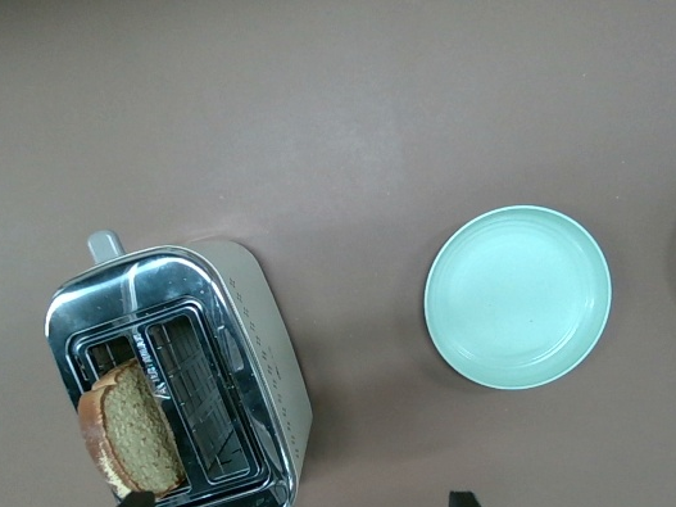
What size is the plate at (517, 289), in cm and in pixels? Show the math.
Real size ≈ 19.9 cm
Edge pixels: (425, 297), (611, 297)
Apparent size = 611 − 425 = 186 px
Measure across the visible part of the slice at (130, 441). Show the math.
Real size ≈ 10.2 cm
Edge pixels: (99, 380), (159, 496)
Apparent size = √((159 − 99)² + (496 − 380)²) = 131 px
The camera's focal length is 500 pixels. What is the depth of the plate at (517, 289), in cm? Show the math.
Distance = focal length × real size / apparent size = 500 × 19.9 / 186 = 53.5 cm
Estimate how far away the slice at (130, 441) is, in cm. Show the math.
Distance = focal length × real size / apparent size = 500 × 10.2 / 131 = 38.9 cm
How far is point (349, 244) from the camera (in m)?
0.55
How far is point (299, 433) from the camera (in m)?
0.47
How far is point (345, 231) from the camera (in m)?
0.54
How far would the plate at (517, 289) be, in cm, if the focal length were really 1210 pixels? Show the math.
Distance = focal length × real size / apparent size = 1210 × 19.9 / 186 = 129.5 cm
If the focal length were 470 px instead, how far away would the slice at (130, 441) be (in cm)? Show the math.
Distance = focal length × real size / apparent size = 470 × 10.2 / 131 = 36.6 cm
